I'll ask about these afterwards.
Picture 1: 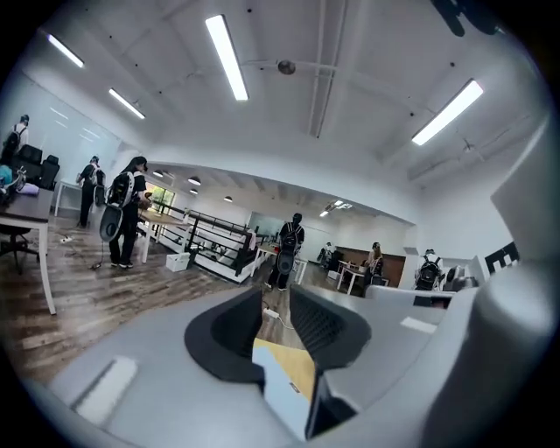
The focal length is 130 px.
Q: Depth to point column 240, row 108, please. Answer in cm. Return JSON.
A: {"value_cm": 240}
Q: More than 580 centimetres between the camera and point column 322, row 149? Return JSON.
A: {"value": false}
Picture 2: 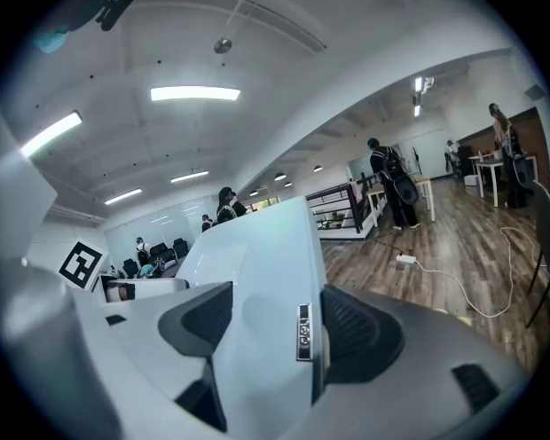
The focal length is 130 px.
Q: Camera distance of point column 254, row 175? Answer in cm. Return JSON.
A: {"value_cm": 407}
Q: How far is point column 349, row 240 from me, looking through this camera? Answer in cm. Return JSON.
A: {"value_cm": 227}
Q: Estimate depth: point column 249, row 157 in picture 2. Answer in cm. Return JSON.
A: {"value_cm": 395}
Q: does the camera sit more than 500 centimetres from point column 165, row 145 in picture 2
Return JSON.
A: {"value": false}
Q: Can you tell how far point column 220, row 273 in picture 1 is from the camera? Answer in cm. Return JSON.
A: {"value_cm": 237}
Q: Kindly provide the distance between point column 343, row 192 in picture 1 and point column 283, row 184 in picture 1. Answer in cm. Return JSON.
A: {"value_cm": 122}
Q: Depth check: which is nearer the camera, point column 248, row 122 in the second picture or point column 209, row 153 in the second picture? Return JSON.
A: {"value": "point column 248, row 122 in the second picture"}
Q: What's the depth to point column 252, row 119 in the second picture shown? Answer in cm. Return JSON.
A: {"value_cm": 312}
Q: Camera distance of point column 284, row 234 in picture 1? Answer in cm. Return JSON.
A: {"value_cm": 270}
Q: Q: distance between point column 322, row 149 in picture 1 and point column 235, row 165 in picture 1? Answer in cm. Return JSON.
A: {"value_cm": 193}
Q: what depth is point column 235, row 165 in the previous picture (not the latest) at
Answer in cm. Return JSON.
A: {"value_cm": 271}
